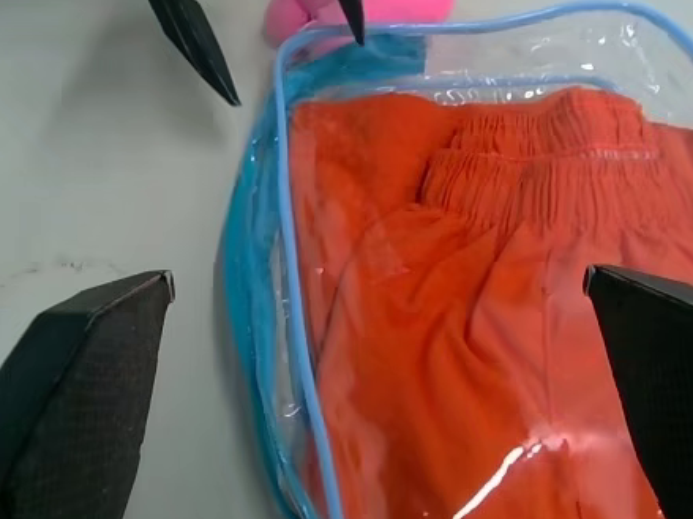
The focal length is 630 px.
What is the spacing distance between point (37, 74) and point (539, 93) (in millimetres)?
246

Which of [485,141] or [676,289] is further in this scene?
[485,141]

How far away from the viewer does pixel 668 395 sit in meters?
0.078

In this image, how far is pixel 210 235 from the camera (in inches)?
9.43

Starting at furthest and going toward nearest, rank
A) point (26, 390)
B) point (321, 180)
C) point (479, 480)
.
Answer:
1. point (321, 180)
2. point (479, 480)
3. point (26, 390)

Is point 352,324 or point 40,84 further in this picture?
point 40,84

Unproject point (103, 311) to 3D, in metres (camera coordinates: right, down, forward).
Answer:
(-0.029, 0.006, 0.075)

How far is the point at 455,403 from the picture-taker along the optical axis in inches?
6.85

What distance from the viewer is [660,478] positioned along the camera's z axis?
8.0cm

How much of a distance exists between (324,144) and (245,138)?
0.046 m

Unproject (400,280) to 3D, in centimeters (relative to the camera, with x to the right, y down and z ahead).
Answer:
(1.8, 0.7, 20.5)

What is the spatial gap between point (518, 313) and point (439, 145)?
0.086 metres

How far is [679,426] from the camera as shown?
0.076 meters

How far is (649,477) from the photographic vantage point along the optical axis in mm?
83

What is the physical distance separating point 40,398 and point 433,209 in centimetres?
17.9

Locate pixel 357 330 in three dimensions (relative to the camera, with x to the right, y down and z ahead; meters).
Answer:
(0.003, 0.022, 0.193)

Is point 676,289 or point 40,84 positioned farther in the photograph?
point 40,84

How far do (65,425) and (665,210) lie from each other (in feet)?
0.727

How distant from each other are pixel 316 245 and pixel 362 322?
0.111 ft

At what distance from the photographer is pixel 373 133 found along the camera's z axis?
24.8 centimetres

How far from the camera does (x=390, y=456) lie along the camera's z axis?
17.0 cm

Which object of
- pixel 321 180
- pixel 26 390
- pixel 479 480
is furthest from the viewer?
pixel 321 180

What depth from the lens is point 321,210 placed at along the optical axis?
0.222 meters
